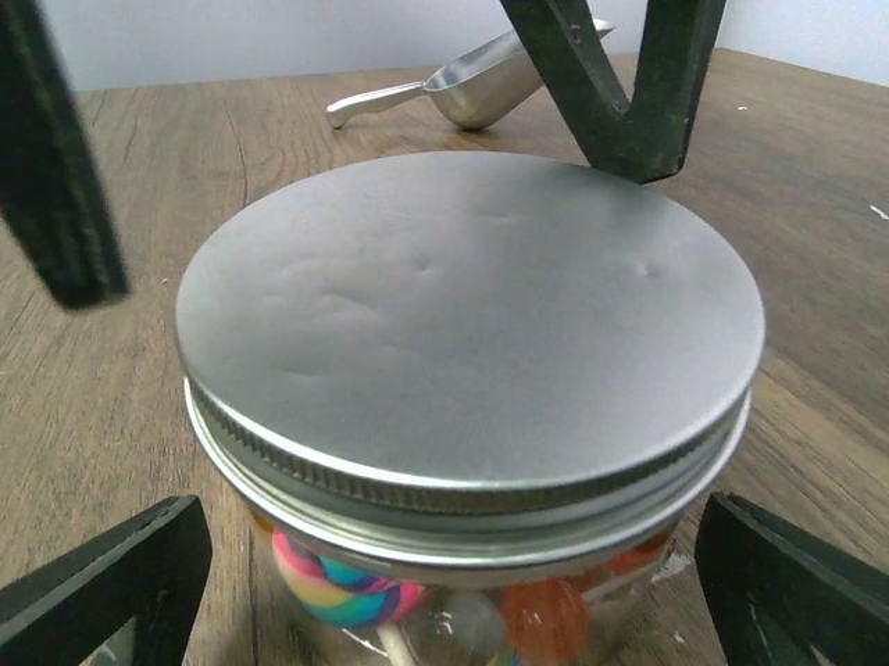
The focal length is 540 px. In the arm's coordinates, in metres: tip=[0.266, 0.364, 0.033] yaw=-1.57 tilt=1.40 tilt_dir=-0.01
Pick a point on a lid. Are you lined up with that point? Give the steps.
Lid: at (489, 340)
Going straight down, the gripper lands at: (450, 528)
Error right in the picture ≈ 0.003 m
Error up in the picture ≈ -0.004 m
Picture right, in the arm's axes = (cos(yaw), sin(yaw)) = (cos(-1.57), sin(-1.57)) = (0.001, -1.000)
Picture up, in the arm's axes = (-sin(yaw), cos(yaw)) = (1.000, 0.001)
Move = error right * picture right + error up * picture up = 0.003 * (0.001, -1.000) + (-0.004) * (1.000, 0.001) = (-0.004, -0.003) m
Target = tip + move = (0.266, 0.364) + (-0.004, -0.003) = (0.262, 0.361) m
Length of the move = sqrt((-0.004)^2 + (-0.003)^2) = 0.005 m
Lined up (within 0.02 m)? 0.005 < 0.02, so yes
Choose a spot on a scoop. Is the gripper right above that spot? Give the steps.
Scoop: at (479, 86)
Going straight down, the gripper lands at: (450, 528)
Error right in the picture ≈ 0.017 m
Error up in the picture ≈ 0.287 m
Picture right, in the arm's axes = (cos(yaw), sin(yaw)) = (cos(-1.57), sin(-1.57)) = (0.001, -1.000)
Picture up, in the arm's axes = (-sin(yaw), cos(yaw)) = (1.000, 0.001)
Move = error right * picture right + error up * picture up = 0.017 * (0.001, -1.000) + 0.287 * (1.000, 0.001) = (0.287, -0.017) m
Target = tip + move = (0.266, 0.364) + (0.287, -0.017) = (0.553, 0.347) m
Length of the move = sqrt(0.287^2 + (-0.017)^2) = 0.288 m
Lined up (within 0.02 m)? 0.288 >= 0.02, so no
